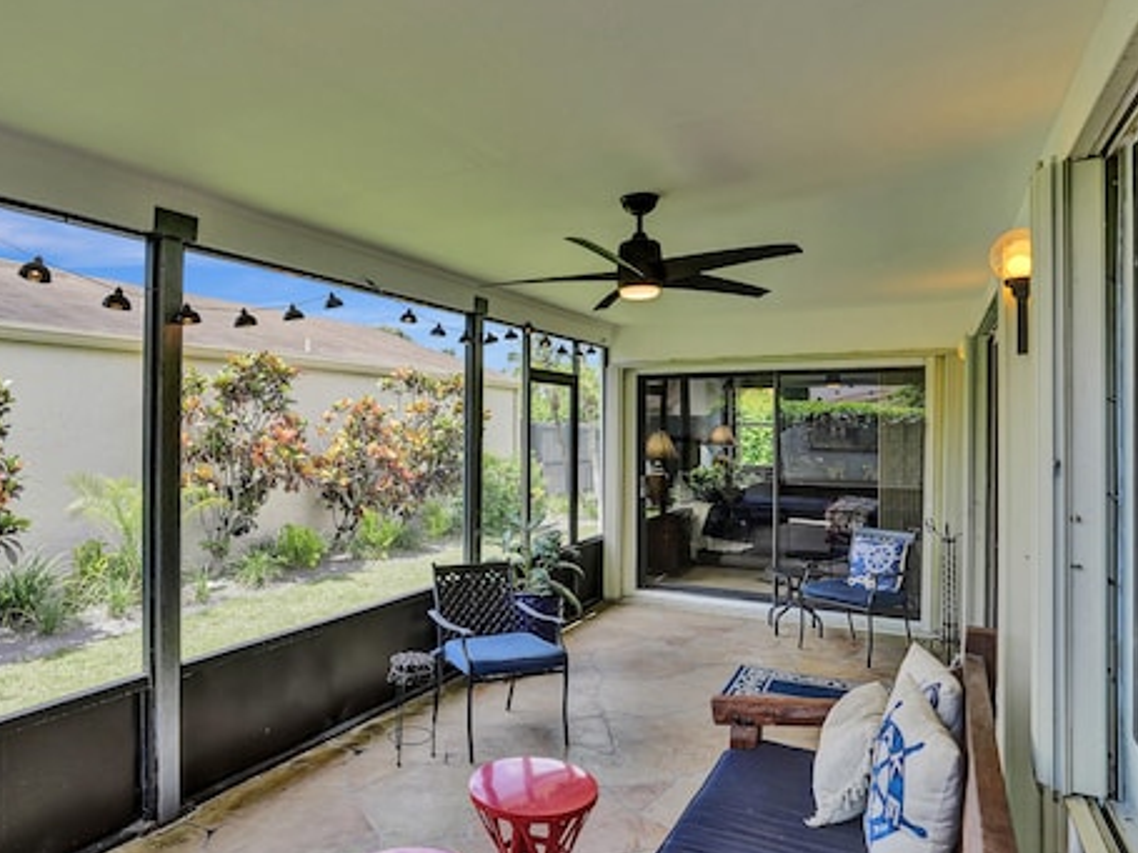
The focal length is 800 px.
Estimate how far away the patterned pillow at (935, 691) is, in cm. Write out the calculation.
Edge pixels: (913, 643), (959, 741)
Real size ≈ 29.5 cm
Size in the image = sqrt((959 - 913)^2 + (741 - 643)^2) = 108 px
Distance from the camera = focal length * real size / size in the image = 800 * 29.5 / 108 = 218.5 cm
